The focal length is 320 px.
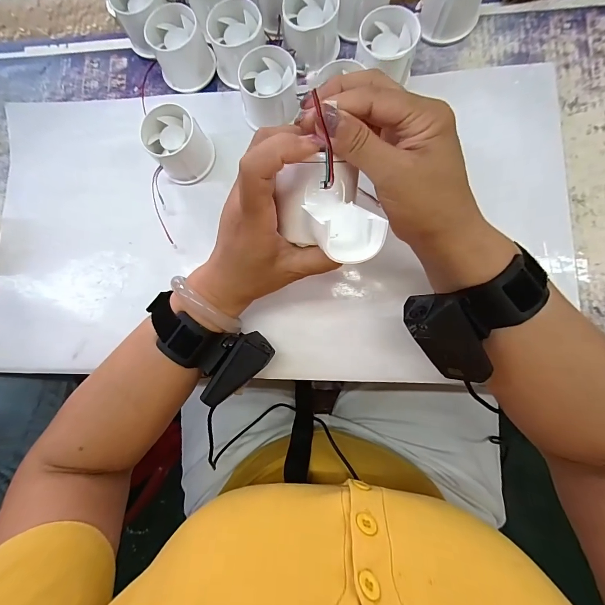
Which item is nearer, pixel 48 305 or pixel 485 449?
pixel 48 305

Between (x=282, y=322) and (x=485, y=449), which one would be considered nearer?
(x=282, y=322)

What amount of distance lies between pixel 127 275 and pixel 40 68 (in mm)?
271

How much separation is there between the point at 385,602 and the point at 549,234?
30.6 centimetres

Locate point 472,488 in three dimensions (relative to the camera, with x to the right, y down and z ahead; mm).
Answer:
(191, 211, 405)

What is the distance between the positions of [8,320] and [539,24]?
1.952 feet

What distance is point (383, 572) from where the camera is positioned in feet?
0.65

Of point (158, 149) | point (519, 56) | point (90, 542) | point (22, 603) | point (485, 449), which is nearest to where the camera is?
point (22, 603)

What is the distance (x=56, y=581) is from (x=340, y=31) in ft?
1.59

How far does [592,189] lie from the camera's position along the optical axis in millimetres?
306

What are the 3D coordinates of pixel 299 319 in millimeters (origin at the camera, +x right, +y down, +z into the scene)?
(-4, 14, 309)

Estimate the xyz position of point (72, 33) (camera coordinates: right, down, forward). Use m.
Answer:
(-0.268, -0.314, 0.337)

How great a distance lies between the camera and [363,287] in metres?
0.31

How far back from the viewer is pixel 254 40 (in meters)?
0.28

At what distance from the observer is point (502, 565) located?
205 mm

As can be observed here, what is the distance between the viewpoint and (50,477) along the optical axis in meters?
0.23

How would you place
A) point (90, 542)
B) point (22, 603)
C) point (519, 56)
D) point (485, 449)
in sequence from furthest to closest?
point (485, 449) → point (519, 56) → point (90, 542) → point (22, 603)

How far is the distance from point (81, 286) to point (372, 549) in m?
0.33

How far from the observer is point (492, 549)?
215mm

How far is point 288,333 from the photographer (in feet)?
1.01

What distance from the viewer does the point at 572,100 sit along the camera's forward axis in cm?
31.2

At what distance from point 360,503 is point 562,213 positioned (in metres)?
0.30

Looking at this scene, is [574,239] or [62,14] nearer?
[574,239]
